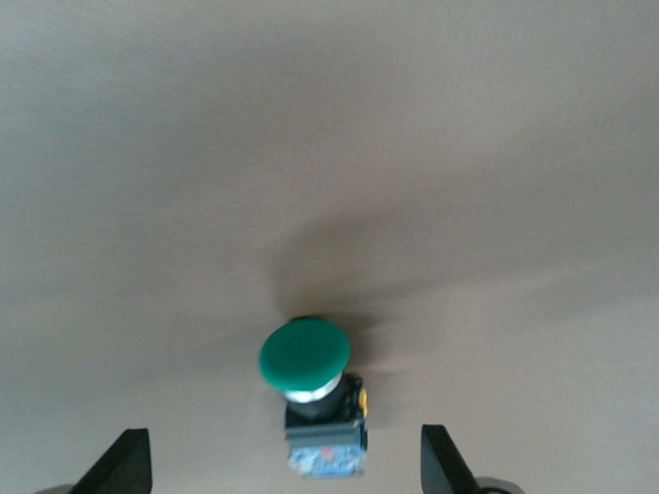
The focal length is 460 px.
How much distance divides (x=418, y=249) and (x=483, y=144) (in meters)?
0.05

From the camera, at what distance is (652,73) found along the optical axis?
151mm

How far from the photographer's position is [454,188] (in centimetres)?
17.2

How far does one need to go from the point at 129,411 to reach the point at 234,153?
6.46 inches

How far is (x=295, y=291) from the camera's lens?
20.0 cm

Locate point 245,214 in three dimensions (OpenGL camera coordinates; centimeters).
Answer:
(-3.3, 1.3, -18.1)

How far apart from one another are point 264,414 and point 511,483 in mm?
147

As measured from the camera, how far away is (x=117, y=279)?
20.0 cm

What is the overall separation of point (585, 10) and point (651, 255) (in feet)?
0.33

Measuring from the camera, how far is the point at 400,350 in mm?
215

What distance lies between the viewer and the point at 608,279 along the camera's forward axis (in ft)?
0.62

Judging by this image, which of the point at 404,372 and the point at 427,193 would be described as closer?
the point at 427,193

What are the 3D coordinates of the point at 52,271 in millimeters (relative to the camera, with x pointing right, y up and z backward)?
(-123, -11, -198)

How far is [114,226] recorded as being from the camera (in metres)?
0.19

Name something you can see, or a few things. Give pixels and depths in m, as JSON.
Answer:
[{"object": "green button", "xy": [308, 378], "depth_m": 0.183}]

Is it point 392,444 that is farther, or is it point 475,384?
point 392,444

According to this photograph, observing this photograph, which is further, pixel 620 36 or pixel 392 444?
pixel 392 444

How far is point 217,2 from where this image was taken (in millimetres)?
144
